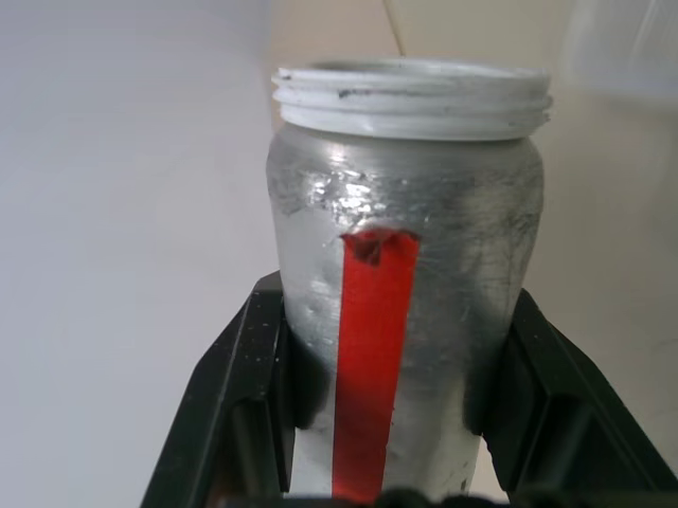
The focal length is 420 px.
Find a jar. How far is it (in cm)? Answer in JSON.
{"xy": [408, 265], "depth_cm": 5.7}
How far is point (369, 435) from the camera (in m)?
0.068
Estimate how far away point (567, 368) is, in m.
0.065
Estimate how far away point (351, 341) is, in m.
0.061
